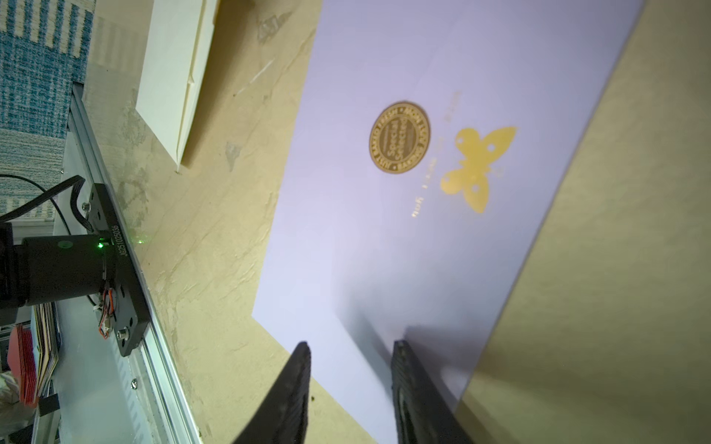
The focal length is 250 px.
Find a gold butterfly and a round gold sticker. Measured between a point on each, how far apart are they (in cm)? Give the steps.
Gold butterfly: pixel (477, 169), depth: about 8.2 cm
Round gold sticker: pixel (400, 137), depth: about 9.7 cm
Difference across the image: about 2.7 cm
Depth difference = 9.7 - 8.2 = 1.5 cm
Total distance = sqrt(difference across the image^2 + depth difference^2) = sqrt(2.7^2 + 1.5^2) = 3.1 cm
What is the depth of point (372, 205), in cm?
10.4
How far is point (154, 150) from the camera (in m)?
0.228
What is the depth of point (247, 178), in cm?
15.1
